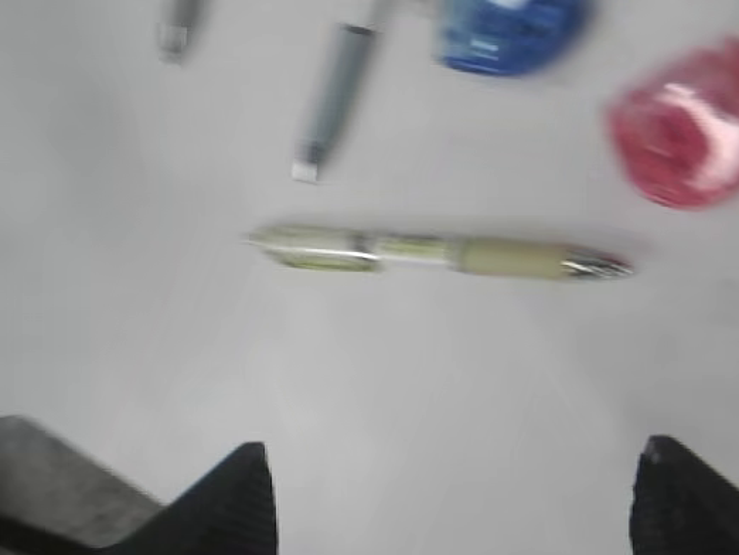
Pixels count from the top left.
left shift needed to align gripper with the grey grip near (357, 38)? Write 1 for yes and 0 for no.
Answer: 1
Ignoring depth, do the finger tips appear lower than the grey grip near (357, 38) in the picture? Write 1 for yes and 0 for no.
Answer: 1
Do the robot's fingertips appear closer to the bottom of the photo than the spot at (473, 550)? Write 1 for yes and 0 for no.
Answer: 0
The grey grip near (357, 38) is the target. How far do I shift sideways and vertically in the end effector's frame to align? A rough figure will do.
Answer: left by 3 centimeters, up by 6 centimeters
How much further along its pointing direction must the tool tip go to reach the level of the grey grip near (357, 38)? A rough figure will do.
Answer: 14 centimeters
